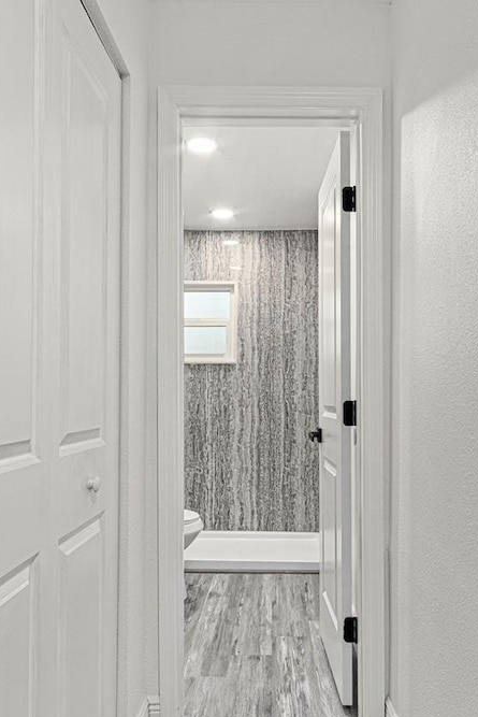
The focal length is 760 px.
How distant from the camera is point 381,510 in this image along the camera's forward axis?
8.28ft

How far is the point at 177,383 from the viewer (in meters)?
2.59

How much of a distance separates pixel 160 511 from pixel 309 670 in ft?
3.70

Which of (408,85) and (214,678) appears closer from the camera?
(408,85)

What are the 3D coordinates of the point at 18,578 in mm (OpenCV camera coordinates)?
(-402, 403, 1385)

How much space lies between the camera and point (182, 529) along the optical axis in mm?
2565

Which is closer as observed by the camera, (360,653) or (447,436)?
(447,436)

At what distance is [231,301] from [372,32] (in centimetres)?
329

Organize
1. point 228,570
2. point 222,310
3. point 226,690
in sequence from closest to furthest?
point 226,690 < point 228,570 < point 222,310

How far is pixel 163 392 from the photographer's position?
2569 millimetres

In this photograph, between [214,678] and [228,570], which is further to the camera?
[228,570]

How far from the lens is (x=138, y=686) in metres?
2.35

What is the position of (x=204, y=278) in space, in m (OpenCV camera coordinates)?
(-0.26, -0.61, 5.87)

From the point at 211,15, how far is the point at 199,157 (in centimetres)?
148

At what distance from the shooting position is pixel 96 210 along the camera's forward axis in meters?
1.97

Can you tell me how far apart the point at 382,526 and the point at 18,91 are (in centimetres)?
177

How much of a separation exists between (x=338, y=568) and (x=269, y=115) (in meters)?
1.69

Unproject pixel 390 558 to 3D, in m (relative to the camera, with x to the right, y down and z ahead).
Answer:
(0.50, 0.67, 2.48)

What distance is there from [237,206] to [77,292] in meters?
3.53

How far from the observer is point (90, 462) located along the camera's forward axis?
1897mm

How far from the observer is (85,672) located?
1837mm

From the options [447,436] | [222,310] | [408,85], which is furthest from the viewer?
[222,310]

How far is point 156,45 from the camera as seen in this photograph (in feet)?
8.70
